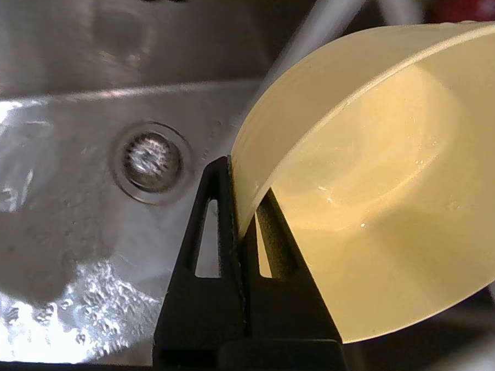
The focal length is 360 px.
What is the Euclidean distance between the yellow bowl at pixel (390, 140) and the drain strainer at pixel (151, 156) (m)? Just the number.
0.376
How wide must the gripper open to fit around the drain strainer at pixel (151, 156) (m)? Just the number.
0.112
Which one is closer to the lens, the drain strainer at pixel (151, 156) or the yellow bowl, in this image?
yellow bowl
